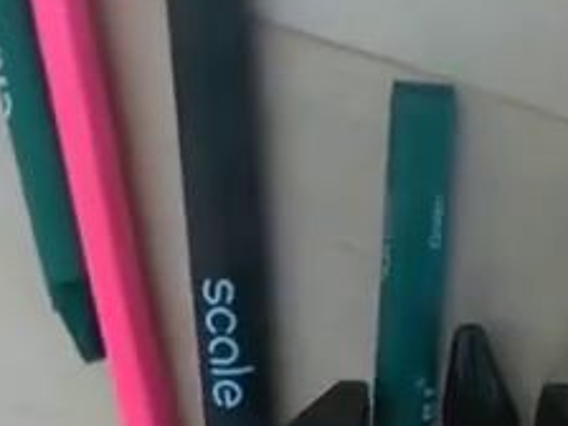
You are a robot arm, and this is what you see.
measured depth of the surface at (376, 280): 11.2 cm
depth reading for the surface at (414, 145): 10.3 cm
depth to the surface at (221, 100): 11.0 cm
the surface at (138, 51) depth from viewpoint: 11.9 cm
